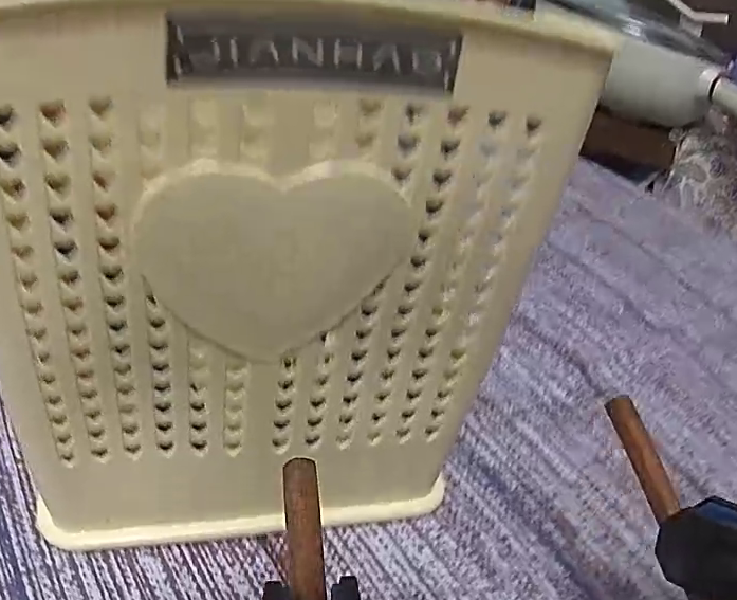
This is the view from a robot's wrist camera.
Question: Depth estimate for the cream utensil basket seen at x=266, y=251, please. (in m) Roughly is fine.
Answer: It's 0.13 m away.

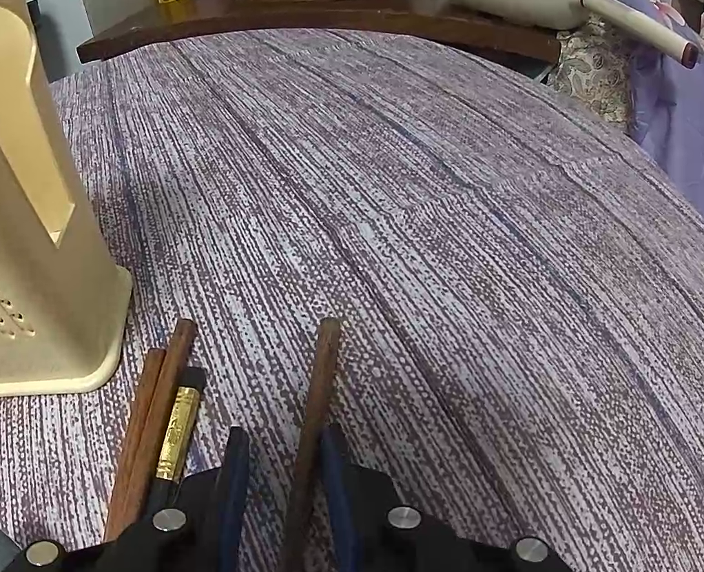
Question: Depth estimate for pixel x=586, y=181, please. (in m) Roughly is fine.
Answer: It's 0.24 m away.

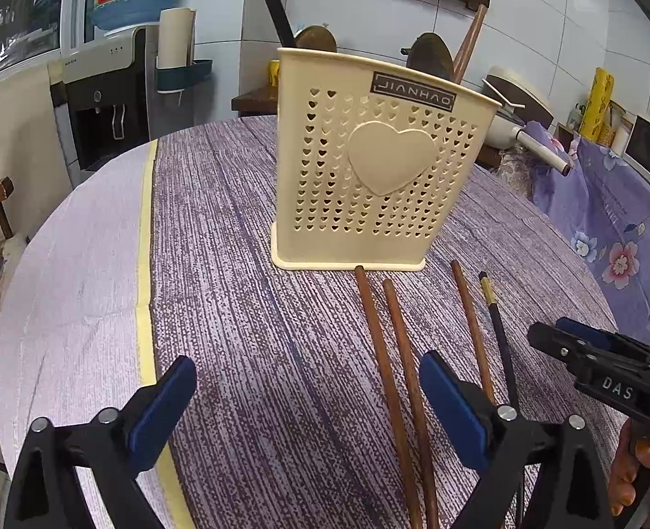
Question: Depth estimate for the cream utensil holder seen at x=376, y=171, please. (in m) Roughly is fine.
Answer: It's 0.17 m away.

